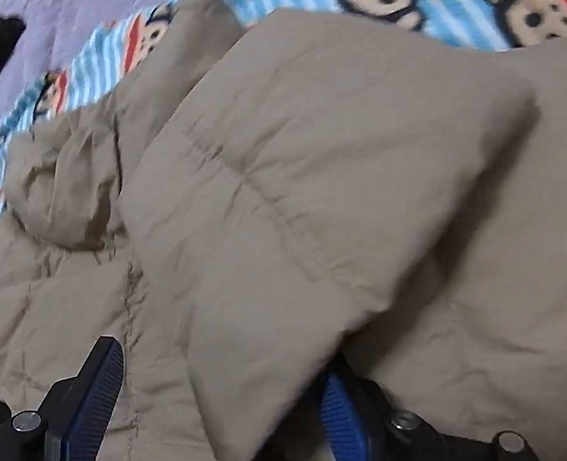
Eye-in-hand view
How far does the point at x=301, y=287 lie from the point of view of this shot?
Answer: Approximately 120 millimetres.
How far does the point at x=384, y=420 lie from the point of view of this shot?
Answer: Approximately 82 millimetres.
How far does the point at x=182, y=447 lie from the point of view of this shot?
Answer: Approximately 181 millimetres.
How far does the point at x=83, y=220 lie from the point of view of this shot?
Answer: Approximately 242 millimetres.
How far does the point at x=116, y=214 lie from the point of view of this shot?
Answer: Approximately 240 millimetres.
